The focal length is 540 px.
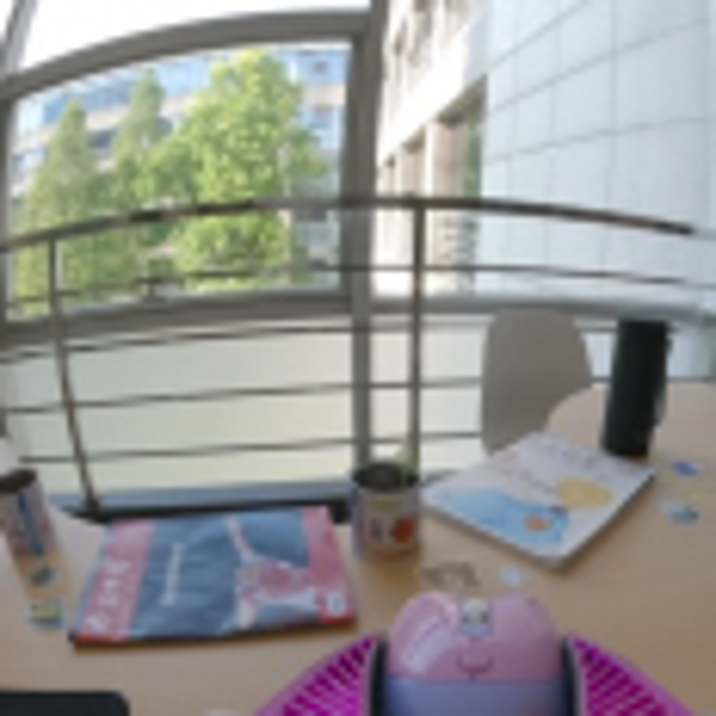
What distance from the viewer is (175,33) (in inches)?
63.25

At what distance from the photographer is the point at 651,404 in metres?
0.705

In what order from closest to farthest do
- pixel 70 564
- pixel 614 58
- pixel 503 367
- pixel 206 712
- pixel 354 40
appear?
1. pixel 206 712
2. pixel 70 564
3. pixel 503 367
4. pixel 354 40
5. pixel 614 58

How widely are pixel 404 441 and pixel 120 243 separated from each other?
4.198ft

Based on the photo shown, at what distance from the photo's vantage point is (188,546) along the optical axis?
54.5 cm

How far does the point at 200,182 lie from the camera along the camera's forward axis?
69.21 inches

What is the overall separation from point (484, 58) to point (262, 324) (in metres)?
3.777

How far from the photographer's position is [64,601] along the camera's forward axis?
45.2cm

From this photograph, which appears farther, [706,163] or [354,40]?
[706,163]

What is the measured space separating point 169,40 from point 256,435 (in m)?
1.533

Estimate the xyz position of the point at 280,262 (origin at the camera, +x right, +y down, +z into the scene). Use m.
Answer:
(-0.277, -0.337, 1.868)

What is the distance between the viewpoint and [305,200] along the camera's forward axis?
175.1cm

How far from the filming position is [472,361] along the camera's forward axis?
194.4 centimetres

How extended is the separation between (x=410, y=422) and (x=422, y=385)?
141 mm

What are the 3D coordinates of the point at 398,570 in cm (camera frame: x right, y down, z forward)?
(3.5, 20.8, 50.2)

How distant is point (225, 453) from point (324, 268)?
0.759m

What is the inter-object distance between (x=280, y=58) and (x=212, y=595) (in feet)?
5.901

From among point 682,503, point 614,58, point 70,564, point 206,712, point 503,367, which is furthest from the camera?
point 614,58

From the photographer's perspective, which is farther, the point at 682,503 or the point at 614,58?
the point at 614,58

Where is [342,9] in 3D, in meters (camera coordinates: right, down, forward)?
(-0.129, -1.257, 1.632)

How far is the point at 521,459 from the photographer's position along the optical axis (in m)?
0.714

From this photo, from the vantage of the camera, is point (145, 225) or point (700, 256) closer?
point (145, 225)

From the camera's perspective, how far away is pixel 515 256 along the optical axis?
6.125ft
